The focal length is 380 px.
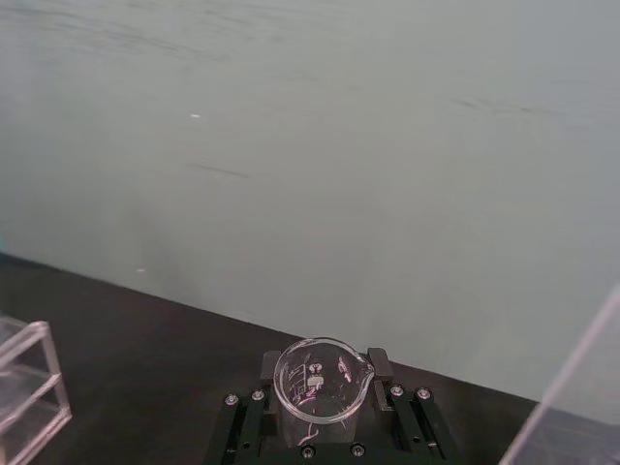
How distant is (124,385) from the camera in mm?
251

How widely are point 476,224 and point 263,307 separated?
44.7 cm

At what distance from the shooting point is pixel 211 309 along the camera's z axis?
84.3 centimetres

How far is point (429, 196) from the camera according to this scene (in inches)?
23.46

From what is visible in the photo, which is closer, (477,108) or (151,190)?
(477,108)

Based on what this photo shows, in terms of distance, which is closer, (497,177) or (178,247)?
(497,177)

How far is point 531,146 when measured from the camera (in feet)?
1.72

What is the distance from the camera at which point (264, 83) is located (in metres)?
0.58

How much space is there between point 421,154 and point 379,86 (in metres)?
0.12

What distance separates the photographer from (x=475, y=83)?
1.661 feet

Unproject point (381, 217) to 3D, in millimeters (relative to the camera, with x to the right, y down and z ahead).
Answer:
(121, -27, 635)

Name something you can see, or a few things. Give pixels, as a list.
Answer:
- beaker [320, 382]

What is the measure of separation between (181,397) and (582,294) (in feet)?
2.07

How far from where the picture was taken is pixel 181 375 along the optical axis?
26.4 centimetres

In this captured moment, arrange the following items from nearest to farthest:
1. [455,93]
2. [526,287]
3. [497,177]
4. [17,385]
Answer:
[17,385]
[455,93]
[497,177]
[526,287]

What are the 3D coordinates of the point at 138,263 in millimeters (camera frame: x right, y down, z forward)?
(-369, 64, 824)

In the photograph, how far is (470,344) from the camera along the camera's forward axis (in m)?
0.72

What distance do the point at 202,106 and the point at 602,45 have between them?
54.9 cm
